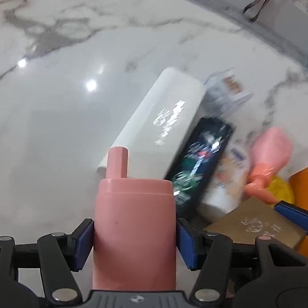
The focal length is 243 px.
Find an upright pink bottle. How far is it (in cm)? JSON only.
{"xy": [134, 229], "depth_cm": 12.6}
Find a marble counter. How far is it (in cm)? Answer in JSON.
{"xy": [58, 86], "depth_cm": 26.8}
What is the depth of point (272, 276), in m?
0.062
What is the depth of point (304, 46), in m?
1.316
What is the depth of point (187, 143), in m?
0.256
